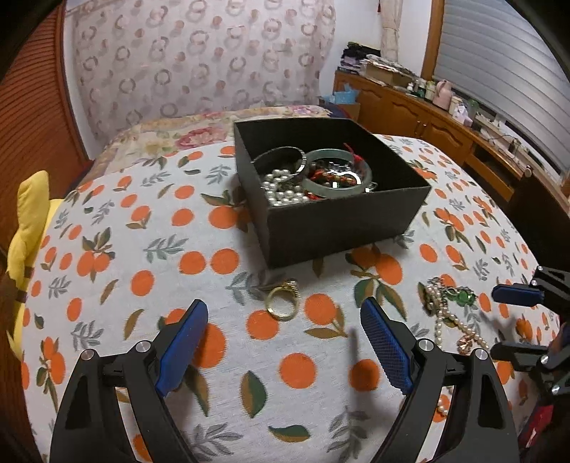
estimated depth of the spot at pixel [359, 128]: 0.197 m.
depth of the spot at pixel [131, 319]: 0.115 m.
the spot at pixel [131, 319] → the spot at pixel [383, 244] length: 0.202 m.
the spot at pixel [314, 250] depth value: 0.148 m.
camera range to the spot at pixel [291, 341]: 0.120 m.
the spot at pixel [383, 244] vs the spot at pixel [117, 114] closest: The spot at pixel [383, 244].
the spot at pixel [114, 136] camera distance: 1.355 m.
